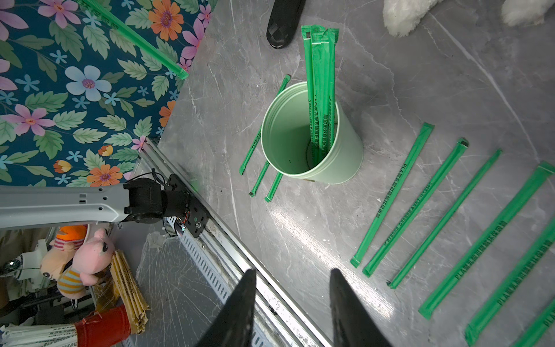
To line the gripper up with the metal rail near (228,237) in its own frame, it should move 13.8 cm left and 25.1 cm down.
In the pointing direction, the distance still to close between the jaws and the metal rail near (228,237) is 27.9 cm.
